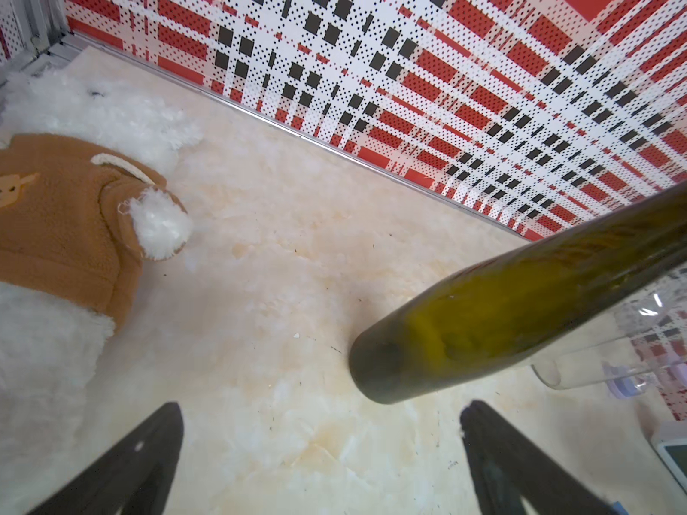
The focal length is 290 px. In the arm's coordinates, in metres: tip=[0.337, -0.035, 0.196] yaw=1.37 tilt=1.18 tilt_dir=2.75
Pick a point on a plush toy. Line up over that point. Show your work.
Plush toy: at (17, 213)
Spot straight below the gripper: (224, 466)
Gap right in the image: about -0.159 m
Gap up in the image: about 0.106 m
Image right, in the arm's axes = (cos(yaw), sin(yaw)) = (cos(1.37), sin(1.37)) = (0.199, 0.980)
Image up, in the arm's axes = (-sin(yaw), cos(yaw)) = (-0.980, 0.199)
Move = gap right * image right + gap up * image up = -0.159 * (0.199, 0.980) + 0.106 * (-0.980, 0.199) = (-0.136, -0.135) m
Target = tip + move = (0.337, -0.035) + (-0.136, -0.135) = (0.201, -0.170) m
Length of the move = sqrt((-0.136)^2 + (-0.135)^2) = 0.192 m
Lined up already (within 0.02 m)? 0.192 >= 0.02, so no
